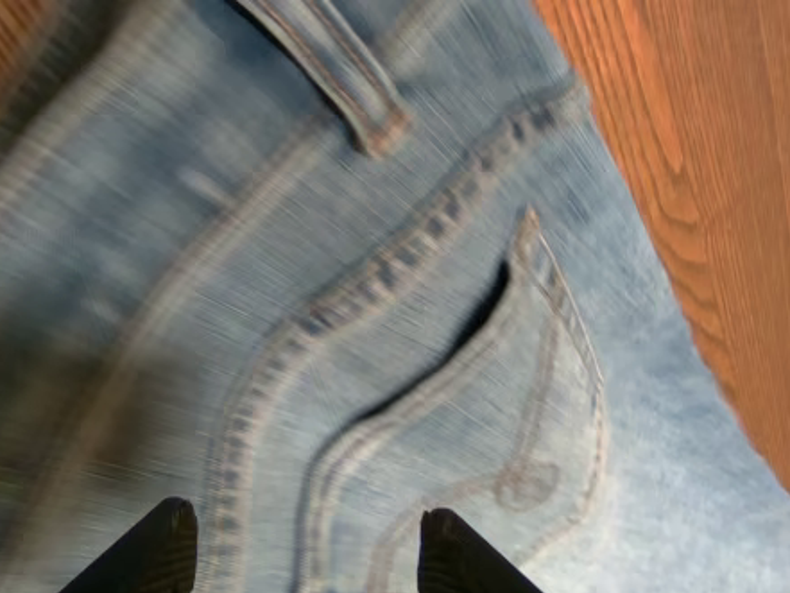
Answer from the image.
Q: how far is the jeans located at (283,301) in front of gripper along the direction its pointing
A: Around 9.0 cm to go.
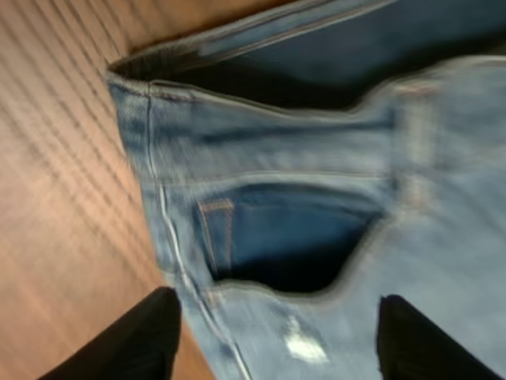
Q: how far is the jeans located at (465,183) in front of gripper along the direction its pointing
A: Around 9.2 cm to go.
